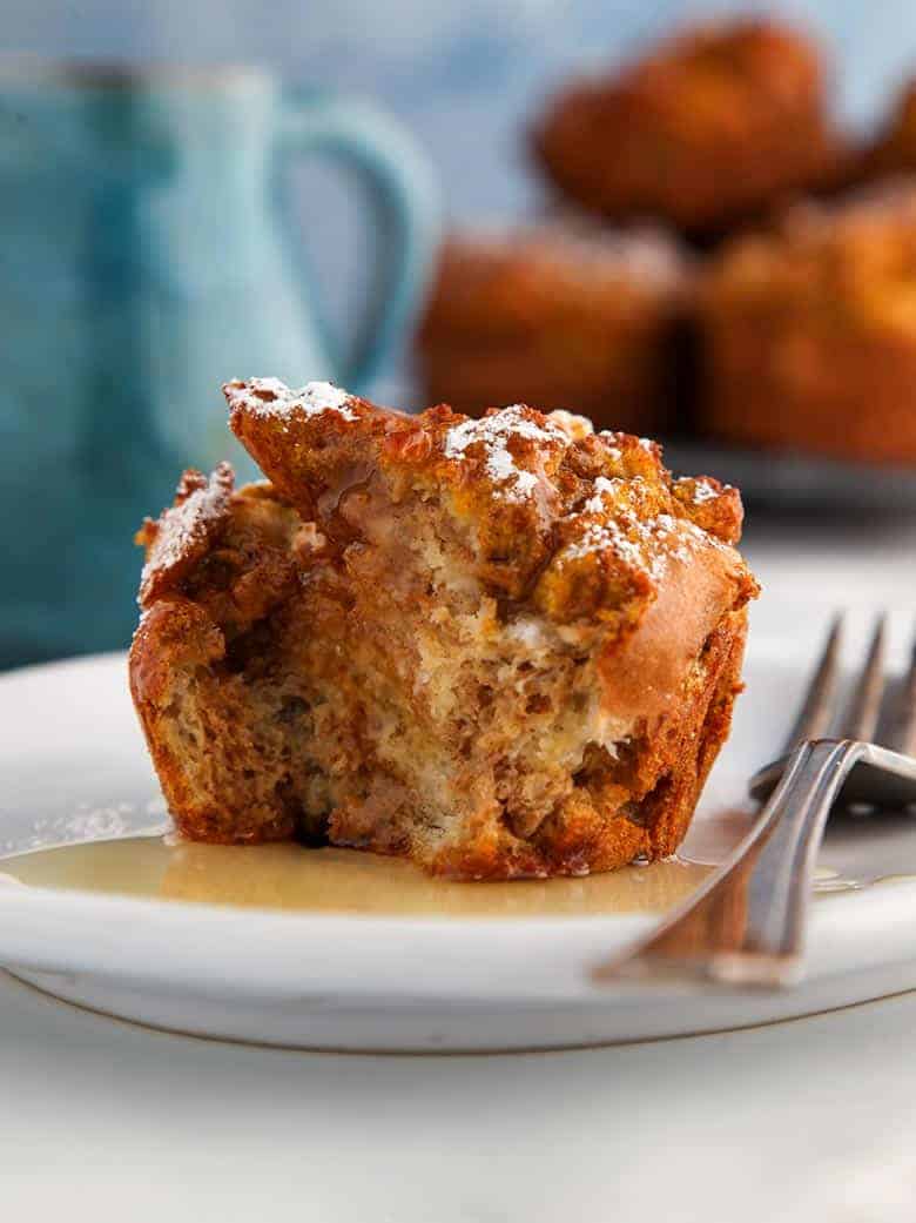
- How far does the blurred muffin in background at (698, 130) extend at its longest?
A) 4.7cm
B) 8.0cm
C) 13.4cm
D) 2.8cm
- B
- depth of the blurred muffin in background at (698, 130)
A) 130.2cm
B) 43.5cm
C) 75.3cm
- C
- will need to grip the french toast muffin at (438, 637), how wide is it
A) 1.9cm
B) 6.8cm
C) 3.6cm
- B
